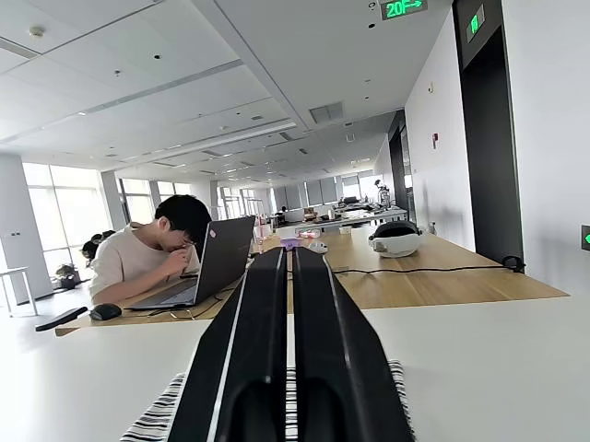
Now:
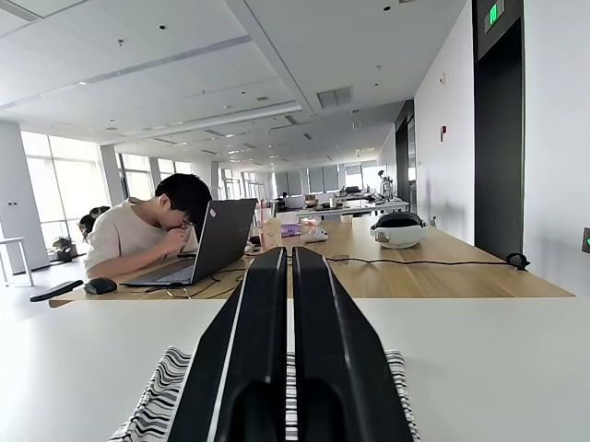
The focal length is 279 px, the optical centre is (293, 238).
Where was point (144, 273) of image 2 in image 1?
[147, 297]
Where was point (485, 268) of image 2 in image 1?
[481, 272]
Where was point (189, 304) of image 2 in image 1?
[193, 324]
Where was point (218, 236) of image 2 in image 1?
[218, 255]
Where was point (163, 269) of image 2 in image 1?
[166, 291]
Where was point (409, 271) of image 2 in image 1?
[408, 279]
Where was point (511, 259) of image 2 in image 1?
[506, 262]
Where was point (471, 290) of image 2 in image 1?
[469, 295]
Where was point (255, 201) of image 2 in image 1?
[255, 218]
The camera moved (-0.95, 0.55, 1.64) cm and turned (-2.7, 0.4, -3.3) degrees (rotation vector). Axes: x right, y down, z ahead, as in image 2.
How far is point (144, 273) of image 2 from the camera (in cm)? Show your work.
In image 1: (147, 297)
Lens distortion: small
Without the rotation = (147, 297) rotated by (2.7, -0.4, 3.3) degrees = (143, 275)
Shift in y = 275 − 273 = 2 px, too small to triangulate
Depth ≈ 88.9 cm
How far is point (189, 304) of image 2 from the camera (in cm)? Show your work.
In image 1: (193, 324)
Lens distortion: small
Without the rotation = (193, 324) rotated by (2.7, -0.4, 3.3) degrees = (188, 304)
Shift in x = 188 − 189 = -1 px, too small to triangulate
Depth ≈ 61.2 cm
